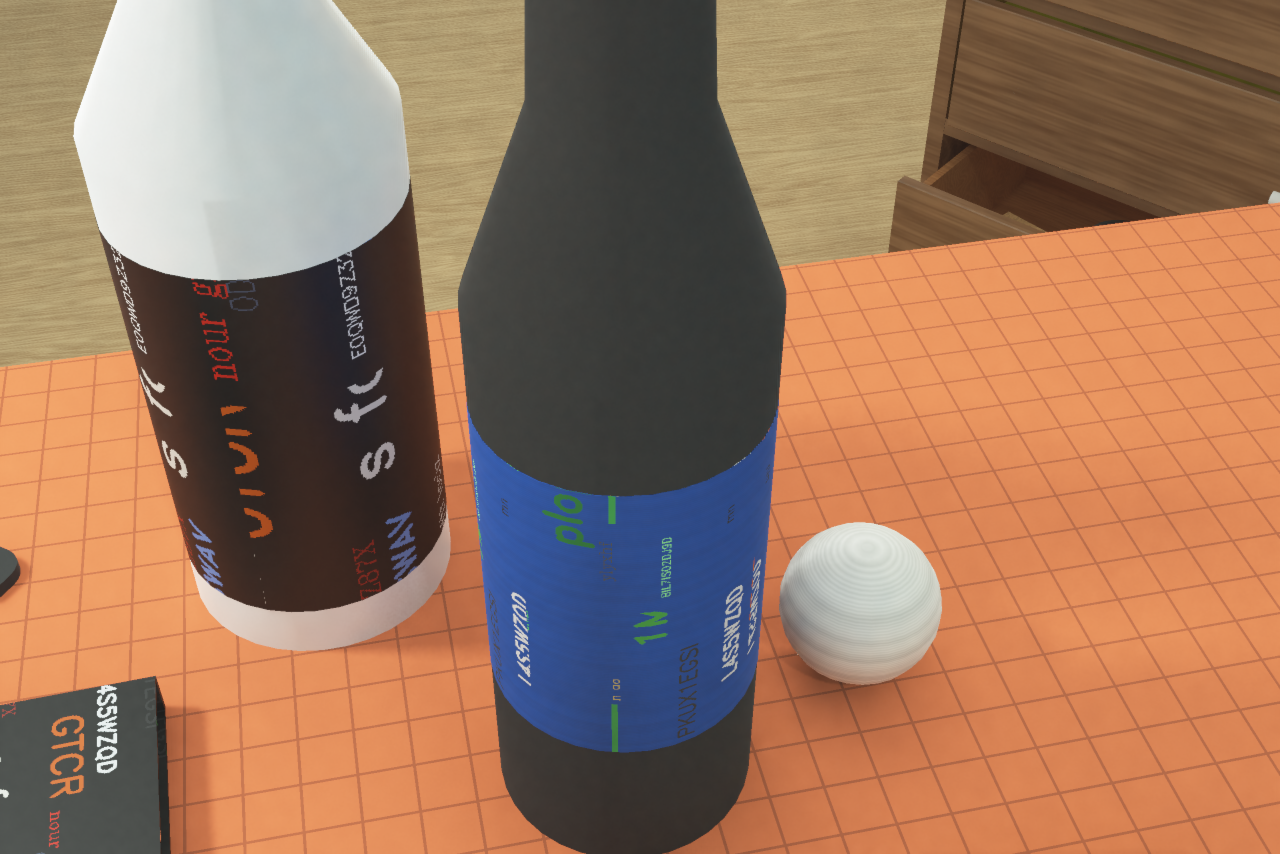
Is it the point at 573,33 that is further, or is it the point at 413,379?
the point at 413,379

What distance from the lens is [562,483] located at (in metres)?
0.278

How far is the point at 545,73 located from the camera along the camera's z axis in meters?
0.244

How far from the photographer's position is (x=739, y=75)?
2.142 metres

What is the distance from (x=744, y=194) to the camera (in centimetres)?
26.5

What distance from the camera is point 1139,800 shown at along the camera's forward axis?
36.6cm

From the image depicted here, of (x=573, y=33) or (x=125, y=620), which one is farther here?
(x=125, y=620)

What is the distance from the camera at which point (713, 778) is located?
0.346 metres

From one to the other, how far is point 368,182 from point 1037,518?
21.5 centimetres

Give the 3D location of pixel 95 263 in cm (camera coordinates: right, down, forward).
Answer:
(-63.2, -19.0, 181.1)

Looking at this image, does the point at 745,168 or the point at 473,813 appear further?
the point at 745,168

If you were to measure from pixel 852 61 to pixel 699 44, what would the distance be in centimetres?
200.3

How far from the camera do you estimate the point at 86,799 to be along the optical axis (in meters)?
0.351

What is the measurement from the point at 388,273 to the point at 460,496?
113 mm

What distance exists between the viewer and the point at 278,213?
31.3 cm

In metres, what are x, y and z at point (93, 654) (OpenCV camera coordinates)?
(-0.140, 0.058, 0.398)

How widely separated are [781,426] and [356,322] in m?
0.163

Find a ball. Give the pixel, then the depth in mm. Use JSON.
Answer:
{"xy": [860, 603], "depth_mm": 366}
